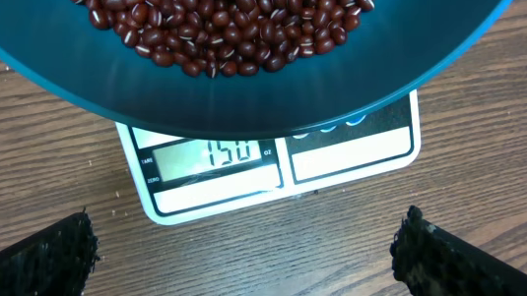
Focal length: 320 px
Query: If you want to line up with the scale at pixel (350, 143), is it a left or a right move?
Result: Should be right.
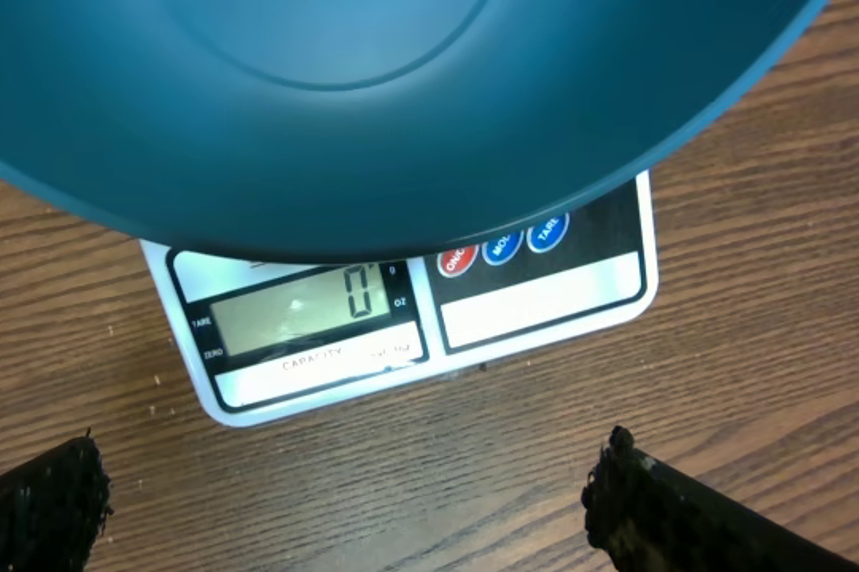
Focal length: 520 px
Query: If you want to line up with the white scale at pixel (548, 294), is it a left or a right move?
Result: Should be right.
